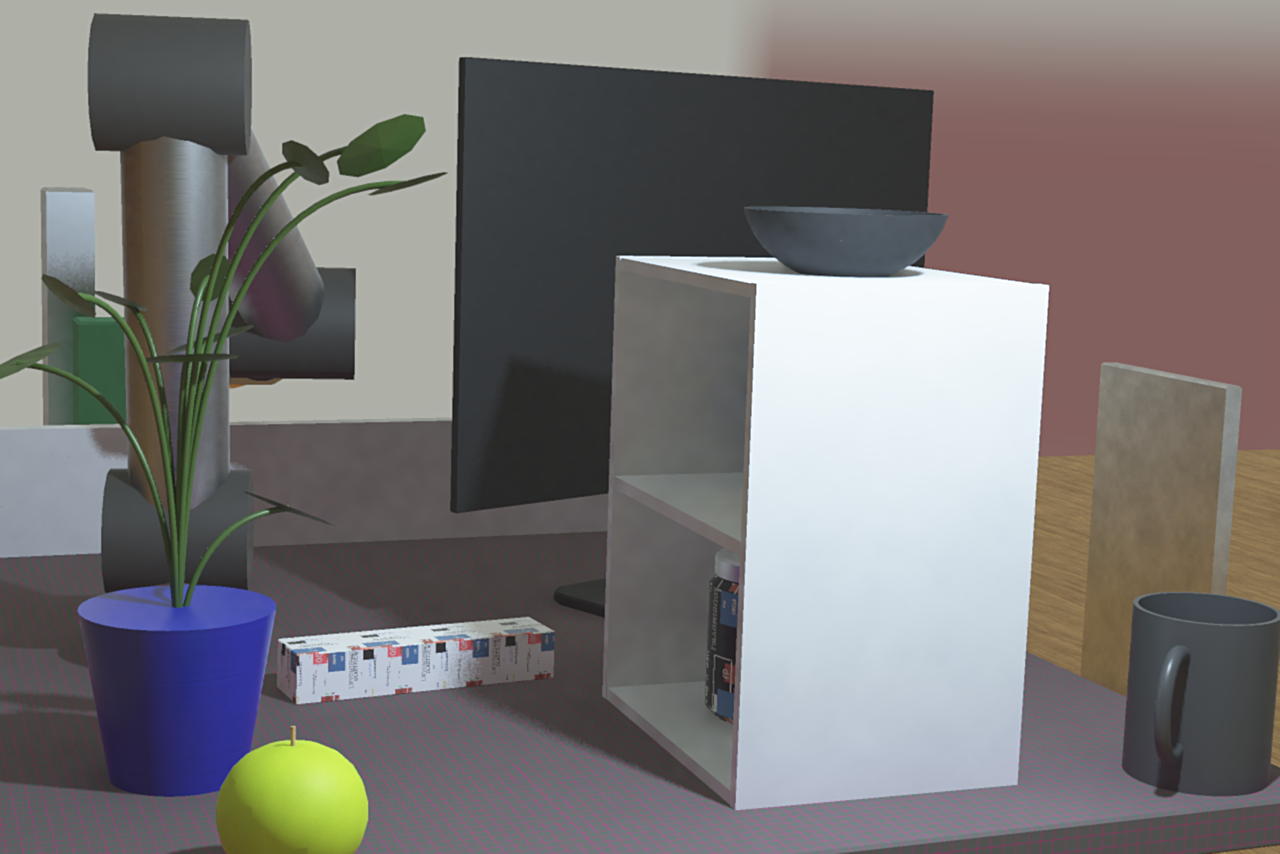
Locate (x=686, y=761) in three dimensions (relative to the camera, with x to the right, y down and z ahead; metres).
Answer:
(0.029, 0.209, 1.215)

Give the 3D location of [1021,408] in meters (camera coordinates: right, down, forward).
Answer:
(0.229, -0.011, 1.165)

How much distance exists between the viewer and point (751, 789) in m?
1.141

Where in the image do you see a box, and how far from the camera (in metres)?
[413,659], 1.356 metres

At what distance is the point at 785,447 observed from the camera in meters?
1.116

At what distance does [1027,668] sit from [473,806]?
526 mm

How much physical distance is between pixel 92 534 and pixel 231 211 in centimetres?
49.7

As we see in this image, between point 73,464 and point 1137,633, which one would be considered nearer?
point 1137,633

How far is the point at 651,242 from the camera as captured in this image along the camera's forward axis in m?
1.564

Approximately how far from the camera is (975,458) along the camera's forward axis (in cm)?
116.0

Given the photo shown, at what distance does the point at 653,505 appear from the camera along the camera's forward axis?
49.76 inches

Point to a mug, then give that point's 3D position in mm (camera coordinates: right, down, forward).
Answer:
[1201, 693], at (343, 163, 1186)

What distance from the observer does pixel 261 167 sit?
1.398m

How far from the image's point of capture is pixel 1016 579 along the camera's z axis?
1.182 metres

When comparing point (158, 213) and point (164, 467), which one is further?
point (158, 213)

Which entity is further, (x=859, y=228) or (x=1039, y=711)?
(x=1039, y=711)

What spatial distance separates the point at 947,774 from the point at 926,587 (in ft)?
0.392

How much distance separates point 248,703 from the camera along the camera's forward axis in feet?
3.759

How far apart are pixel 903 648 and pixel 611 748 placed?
0.688 feet
